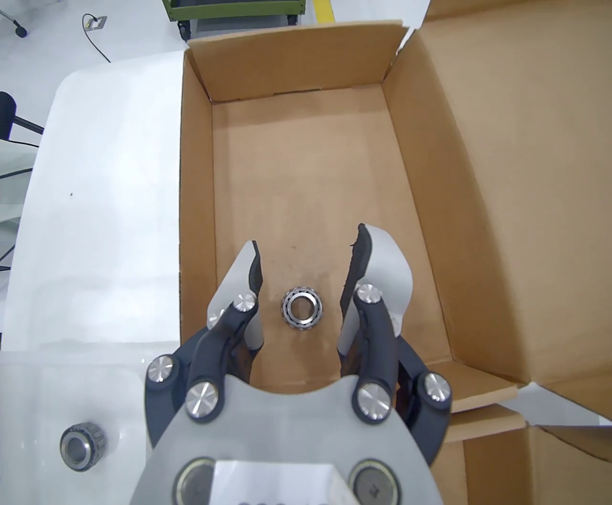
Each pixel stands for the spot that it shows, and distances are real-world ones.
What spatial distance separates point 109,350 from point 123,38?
1634 millimetres

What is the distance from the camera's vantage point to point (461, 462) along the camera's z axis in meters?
0.161

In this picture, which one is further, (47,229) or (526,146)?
(47,229)

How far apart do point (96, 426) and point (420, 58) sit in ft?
1.420

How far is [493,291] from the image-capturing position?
14.7cm

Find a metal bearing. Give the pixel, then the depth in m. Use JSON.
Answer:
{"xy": [301, 309], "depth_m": 0.198}

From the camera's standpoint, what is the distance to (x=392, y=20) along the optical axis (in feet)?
0.642

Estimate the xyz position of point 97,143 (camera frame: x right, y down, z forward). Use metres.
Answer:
(-0.237, -0.116, 0.254)

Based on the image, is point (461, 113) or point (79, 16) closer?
point (461, 113)

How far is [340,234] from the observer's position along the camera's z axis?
0.215 metres

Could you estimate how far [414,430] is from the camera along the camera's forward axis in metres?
0.056

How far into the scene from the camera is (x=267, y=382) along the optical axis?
0.609 feet

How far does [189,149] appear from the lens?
0.601ft

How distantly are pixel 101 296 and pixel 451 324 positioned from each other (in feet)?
1.037

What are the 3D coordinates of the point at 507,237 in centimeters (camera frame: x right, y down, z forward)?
(13.8, -0.3, 14.3)

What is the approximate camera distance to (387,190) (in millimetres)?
224

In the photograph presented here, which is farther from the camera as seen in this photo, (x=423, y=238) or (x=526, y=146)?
(x=423, y=238)

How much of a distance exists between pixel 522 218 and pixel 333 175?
0.154m
